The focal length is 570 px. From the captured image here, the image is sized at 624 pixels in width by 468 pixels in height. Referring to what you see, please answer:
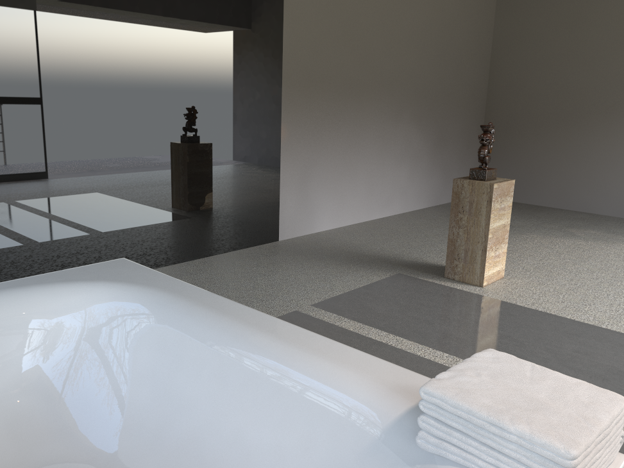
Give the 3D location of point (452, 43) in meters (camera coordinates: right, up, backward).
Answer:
(1.57, 2.13, -6.35)

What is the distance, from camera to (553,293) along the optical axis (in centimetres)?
373

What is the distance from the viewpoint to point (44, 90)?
318 centimetres

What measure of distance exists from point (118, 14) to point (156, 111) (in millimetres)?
627

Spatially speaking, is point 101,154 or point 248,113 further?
point 248,113

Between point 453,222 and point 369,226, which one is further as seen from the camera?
point 369,226

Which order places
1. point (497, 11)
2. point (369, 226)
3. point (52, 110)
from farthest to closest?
1. point (497, 11)
2. point (369, 226)
3. point (52, 110)

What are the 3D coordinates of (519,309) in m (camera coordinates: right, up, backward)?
(1.24, -0.45, -3.40)

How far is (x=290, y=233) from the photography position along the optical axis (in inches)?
194

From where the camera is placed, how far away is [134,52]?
11.6 feet

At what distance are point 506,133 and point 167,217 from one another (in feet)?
15.7

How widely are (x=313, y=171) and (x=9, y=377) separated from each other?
3.41 metres

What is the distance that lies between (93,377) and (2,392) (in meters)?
0.28

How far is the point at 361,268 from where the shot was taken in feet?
13.5

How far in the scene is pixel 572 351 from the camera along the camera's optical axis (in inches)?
112

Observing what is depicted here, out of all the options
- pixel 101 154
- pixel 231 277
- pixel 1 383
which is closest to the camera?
pixel 1 383

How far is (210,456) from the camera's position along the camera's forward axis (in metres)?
1.64

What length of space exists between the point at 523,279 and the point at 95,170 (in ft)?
9.68

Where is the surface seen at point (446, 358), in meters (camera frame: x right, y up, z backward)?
(0.65, -0.59, -2.73)

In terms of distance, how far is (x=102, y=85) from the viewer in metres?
3.43

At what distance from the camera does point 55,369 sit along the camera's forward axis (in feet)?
6.47

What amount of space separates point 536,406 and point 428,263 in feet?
10.7

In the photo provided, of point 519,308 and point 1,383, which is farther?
point 519,308
